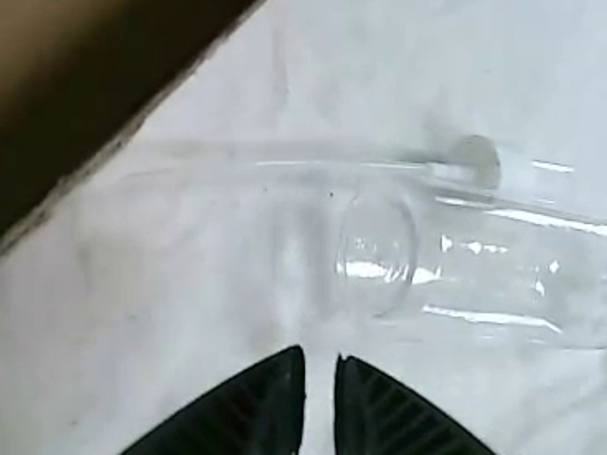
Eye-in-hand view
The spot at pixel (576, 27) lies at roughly 290 mm from the camera.
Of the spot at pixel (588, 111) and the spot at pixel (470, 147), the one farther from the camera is the spot at pixel (588, 111).
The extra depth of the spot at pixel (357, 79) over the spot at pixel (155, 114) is 37 mm.
